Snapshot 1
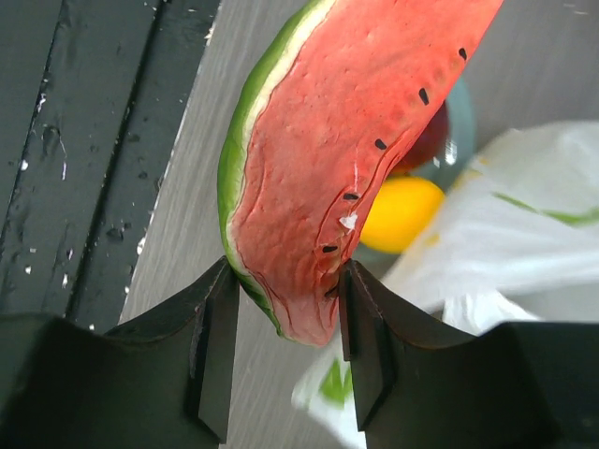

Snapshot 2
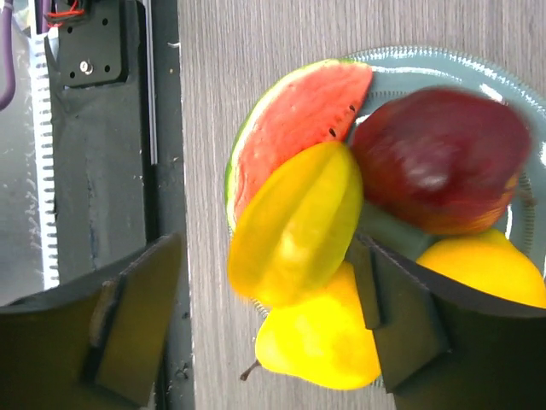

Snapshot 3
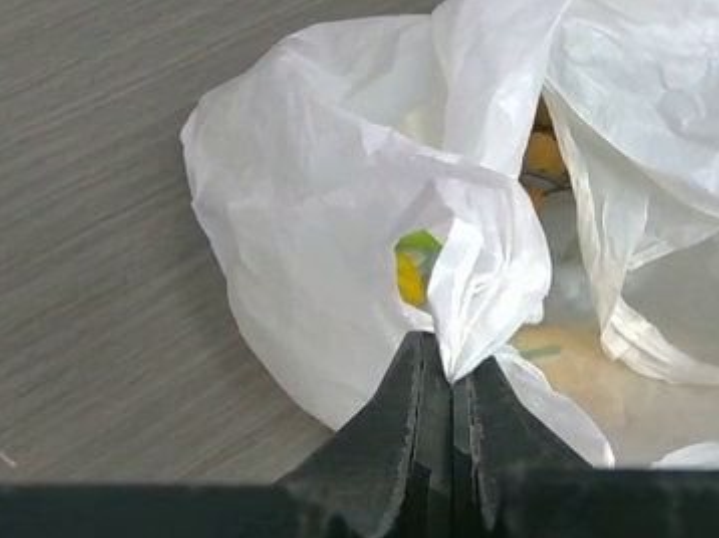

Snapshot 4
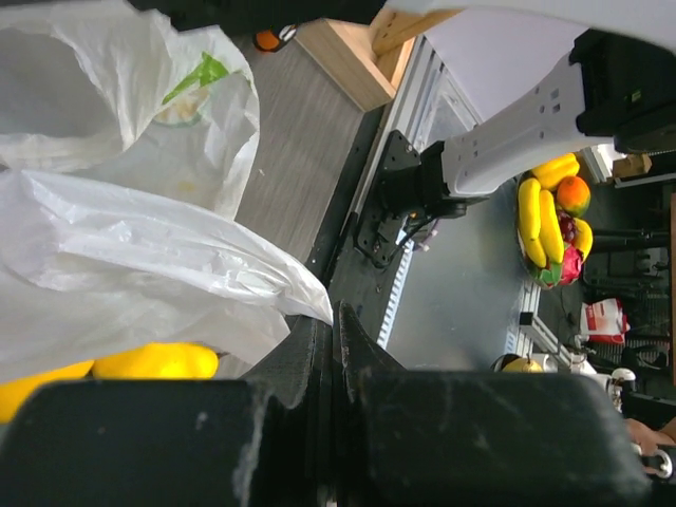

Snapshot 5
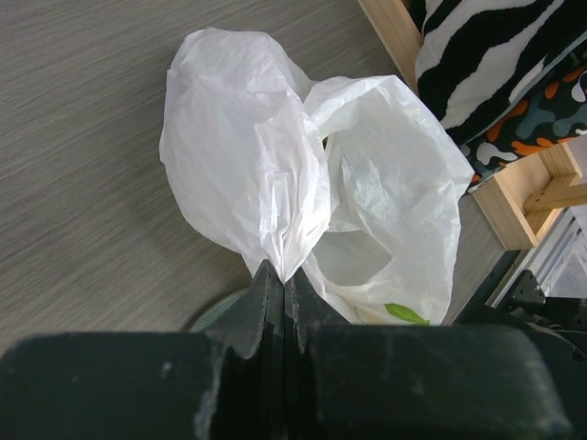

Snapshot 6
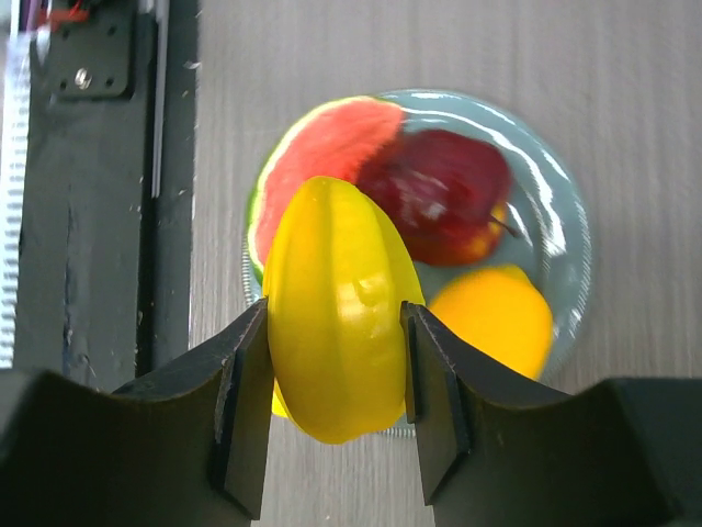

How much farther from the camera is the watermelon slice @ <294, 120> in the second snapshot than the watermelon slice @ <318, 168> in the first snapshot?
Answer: 0.077 meters
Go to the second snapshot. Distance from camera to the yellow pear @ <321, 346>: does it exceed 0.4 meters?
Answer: no
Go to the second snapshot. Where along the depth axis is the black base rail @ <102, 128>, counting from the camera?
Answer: 0.302 meters
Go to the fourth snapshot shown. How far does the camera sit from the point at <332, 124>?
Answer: 0.523 meters
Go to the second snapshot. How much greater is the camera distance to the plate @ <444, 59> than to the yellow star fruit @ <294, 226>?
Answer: 0.044 meters
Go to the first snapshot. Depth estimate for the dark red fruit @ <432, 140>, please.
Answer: 0.284 meters
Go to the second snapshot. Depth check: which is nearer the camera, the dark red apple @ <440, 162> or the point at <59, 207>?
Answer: the dark red apple @ <440, 162>
